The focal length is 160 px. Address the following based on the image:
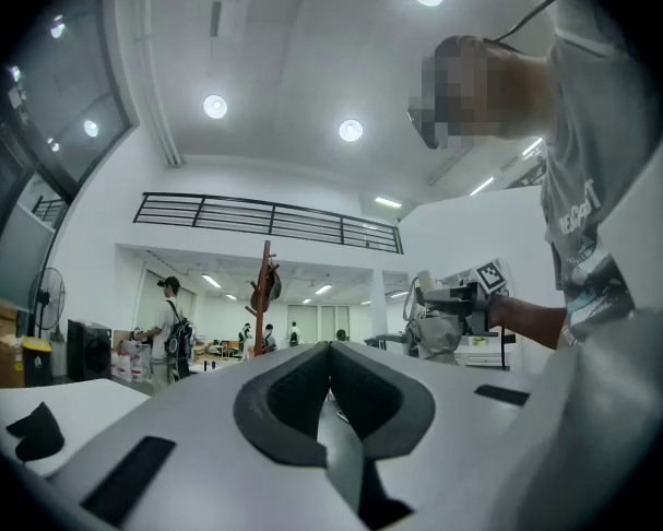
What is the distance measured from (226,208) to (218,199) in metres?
0.284

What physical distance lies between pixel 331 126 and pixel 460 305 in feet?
13.553

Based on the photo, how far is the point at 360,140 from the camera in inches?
128.49

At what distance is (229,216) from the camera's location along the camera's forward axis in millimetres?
2843

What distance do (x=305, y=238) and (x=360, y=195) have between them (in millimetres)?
2362

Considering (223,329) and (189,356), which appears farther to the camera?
(223,329)

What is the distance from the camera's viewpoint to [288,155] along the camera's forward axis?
3.479 m

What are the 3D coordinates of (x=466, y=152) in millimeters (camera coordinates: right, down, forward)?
(3683, -3039, 3172)

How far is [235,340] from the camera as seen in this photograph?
18.908 feet

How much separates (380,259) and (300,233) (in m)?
1.775

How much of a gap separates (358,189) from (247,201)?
9.775 ft

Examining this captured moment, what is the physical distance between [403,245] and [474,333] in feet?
12.741

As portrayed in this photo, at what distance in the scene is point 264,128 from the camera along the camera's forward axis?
284.6 centimetres

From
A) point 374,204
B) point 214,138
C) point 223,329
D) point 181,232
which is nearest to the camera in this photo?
point 181,232

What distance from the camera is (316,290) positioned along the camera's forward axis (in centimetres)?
472.9

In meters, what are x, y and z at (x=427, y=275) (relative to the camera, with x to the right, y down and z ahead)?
(0.234, 0.026, 0.369)

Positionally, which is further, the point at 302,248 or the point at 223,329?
the point at 223,329

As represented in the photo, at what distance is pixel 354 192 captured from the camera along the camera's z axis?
4.273m

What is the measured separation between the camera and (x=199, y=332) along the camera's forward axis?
522.8cm

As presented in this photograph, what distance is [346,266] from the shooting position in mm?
3176

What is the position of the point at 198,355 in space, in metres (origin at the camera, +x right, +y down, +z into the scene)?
(-4.851, 3.339, 4.629)

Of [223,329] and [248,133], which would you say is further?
[223,329]

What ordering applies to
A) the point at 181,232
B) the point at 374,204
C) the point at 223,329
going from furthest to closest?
the point at 223,329 > the point at 374,204 > the point at 181,232
